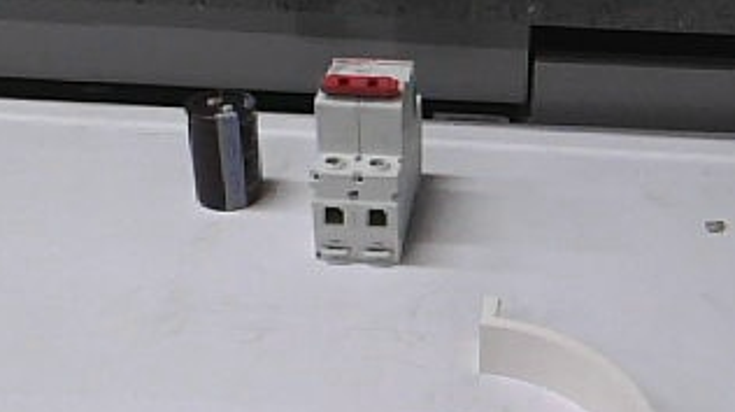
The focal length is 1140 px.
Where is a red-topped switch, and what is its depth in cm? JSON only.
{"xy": [368, 166], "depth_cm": 44.7}
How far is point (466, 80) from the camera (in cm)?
57.4
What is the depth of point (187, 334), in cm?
42.6
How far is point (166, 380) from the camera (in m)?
0.403
